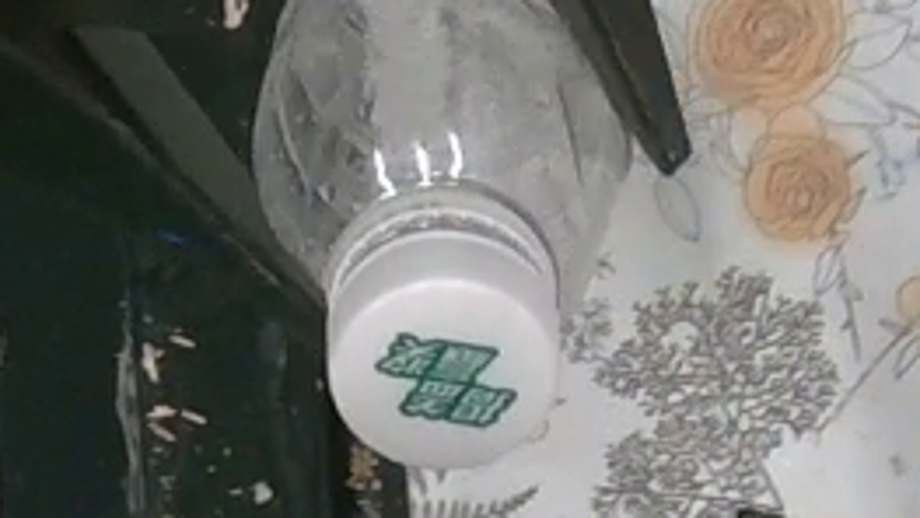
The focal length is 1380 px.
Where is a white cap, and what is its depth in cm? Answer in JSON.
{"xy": [442, 295], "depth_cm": 16.7}
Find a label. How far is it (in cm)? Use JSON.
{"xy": [442, 369], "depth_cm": 17.2}
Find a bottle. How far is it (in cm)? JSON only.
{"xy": [442, 148], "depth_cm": 19.5}
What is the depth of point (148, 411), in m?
0.416
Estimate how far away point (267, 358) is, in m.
0.405
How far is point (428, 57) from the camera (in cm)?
20.4
